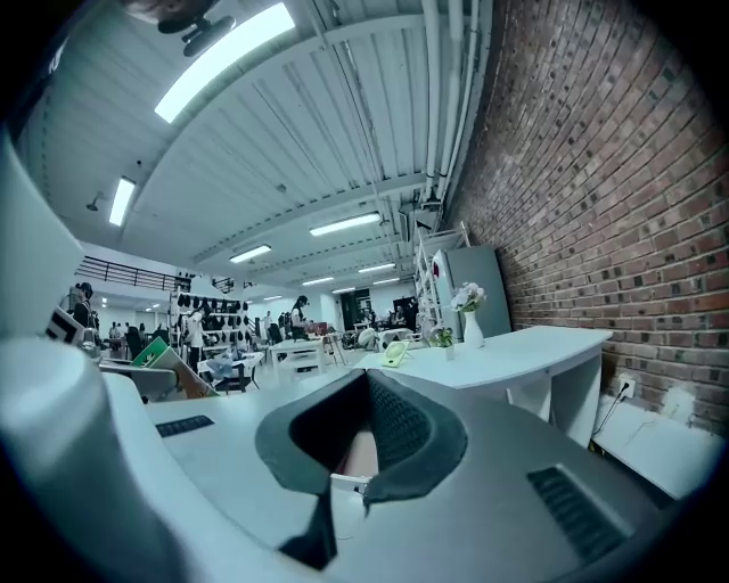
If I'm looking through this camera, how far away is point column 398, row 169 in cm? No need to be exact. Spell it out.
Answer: Two hundred eleven centimetres
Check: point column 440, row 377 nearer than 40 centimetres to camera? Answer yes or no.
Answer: No
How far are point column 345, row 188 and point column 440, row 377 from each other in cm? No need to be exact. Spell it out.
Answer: Two hundred sixty-five centimetres
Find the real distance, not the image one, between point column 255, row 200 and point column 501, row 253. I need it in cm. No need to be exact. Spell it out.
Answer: Three hundred twenty-nine centimetres
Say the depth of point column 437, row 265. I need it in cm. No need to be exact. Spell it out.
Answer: One hundred sixty-nine centimetres
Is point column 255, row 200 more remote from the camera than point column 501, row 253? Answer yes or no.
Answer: Yes
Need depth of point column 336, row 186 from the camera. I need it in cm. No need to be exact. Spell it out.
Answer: Two hundred thirty-two centimetres
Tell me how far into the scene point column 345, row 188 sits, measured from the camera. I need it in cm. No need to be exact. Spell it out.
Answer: Two hundred thirty-nine centimetres
